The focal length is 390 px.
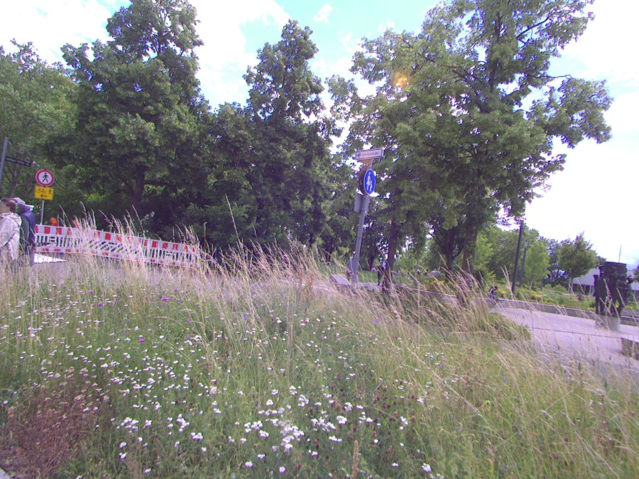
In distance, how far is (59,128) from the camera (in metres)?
15.5

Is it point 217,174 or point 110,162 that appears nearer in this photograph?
point 110,162

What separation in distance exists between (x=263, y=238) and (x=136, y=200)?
618cm

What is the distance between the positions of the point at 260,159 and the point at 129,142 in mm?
5646

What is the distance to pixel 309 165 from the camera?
775 inches

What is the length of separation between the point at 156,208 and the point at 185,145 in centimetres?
499

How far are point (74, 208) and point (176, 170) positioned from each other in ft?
18.9

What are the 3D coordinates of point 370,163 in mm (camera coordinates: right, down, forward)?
(859, -1241, 6777)

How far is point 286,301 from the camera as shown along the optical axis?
5496 mm

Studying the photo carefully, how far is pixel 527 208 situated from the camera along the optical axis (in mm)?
12865

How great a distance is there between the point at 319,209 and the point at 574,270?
23.8 meters

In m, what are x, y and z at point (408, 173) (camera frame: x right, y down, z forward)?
(2.71, -1.94, 12.12)

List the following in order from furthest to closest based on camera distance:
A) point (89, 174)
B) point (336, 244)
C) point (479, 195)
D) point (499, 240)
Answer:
point (499, 240), point (336, 244), point (89, 174), point (479, 195)

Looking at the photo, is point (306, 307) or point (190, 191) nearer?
point (306, 307)

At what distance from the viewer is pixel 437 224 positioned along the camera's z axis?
27.9 meters

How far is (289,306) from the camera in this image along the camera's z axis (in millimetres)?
5026

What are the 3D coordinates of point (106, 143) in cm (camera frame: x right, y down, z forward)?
(-851, -368, 1562)

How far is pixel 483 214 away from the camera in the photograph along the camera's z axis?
11735mm

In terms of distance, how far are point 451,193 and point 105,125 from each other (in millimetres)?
13754

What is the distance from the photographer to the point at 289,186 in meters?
18.4

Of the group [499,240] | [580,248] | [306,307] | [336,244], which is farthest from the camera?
[499,240]

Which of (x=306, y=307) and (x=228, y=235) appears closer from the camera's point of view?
(x=306, y=307)

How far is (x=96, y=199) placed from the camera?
2216 cm
